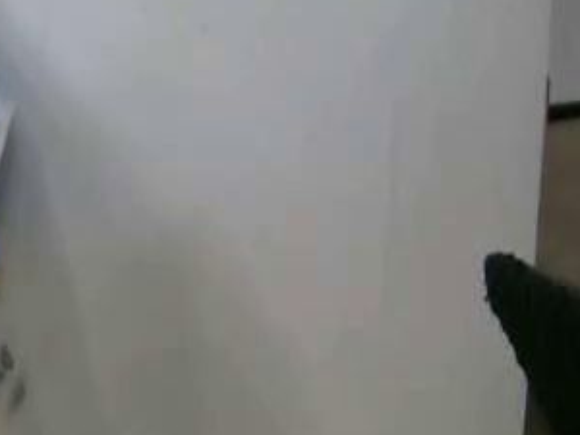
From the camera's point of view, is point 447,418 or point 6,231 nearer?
point 6,231

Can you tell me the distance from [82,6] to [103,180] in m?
0.101

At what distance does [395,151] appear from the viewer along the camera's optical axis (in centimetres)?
52.9

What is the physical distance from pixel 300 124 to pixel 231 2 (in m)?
0.089

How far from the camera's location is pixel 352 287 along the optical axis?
0.543 m

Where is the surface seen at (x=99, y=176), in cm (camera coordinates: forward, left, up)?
(48.0, 15.1, 2.5)

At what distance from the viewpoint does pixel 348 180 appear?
0.525 m

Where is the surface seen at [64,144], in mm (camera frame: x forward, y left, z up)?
(470, 176, 44)

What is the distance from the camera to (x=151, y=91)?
47.8 centimetres

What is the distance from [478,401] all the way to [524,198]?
0.138 meters

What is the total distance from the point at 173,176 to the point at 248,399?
161mm

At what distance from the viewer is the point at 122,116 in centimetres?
47.6

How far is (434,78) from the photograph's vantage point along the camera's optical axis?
1.722 feet

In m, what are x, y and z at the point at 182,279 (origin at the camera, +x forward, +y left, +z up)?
(0.510, 0.089, -0.038)

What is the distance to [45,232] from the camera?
1.570ft

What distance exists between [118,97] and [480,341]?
344 mm

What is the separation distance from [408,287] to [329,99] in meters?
0.139

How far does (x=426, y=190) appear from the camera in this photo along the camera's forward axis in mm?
541

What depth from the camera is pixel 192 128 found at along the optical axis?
490 mm

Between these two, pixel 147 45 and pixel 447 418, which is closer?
pixel 147 45
